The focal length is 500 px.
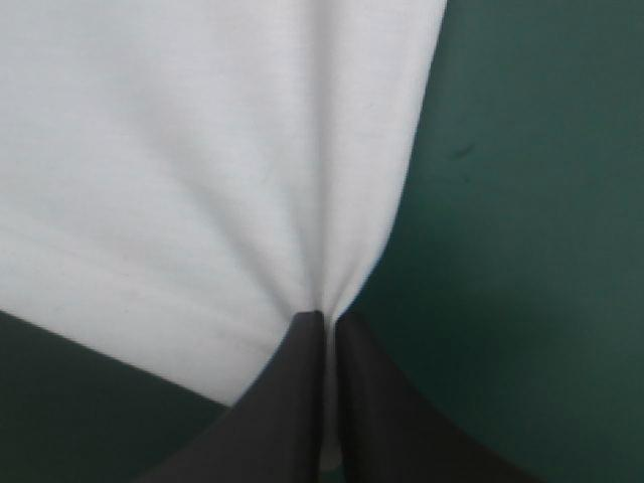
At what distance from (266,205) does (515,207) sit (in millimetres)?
85

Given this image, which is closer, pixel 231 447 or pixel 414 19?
pixel 231 447

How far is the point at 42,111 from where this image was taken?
0.193 m

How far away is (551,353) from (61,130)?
0.635ft

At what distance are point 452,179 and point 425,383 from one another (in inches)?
2.81

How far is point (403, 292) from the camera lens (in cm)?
17.5

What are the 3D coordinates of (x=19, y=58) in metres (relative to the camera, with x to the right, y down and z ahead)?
(-0.117, -0.062, 0.195)

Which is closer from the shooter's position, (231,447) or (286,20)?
(231,447)

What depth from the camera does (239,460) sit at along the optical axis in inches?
2.51

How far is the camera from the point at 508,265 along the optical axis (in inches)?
6.66

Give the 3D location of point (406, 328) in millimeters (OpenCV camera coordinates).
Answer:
(30, 39, 174)

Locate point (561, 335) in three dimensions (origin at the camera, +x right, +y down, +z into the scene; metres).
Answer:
(0.080, 0.039, 0.165)

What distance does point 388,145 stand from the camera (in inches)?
6.72

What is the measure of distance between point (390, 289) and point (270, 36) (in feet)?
0.326

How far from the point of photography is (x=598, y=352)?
16.4cm

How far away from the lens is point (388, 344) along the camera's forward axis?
0.175 m

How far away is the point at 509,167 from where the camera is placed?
0.170 meters

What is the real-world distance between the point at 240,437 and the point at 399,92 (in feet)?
0.432

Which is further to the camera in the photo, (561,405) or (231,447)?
(561,405)

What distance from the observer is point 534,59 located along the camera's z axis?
169 mm
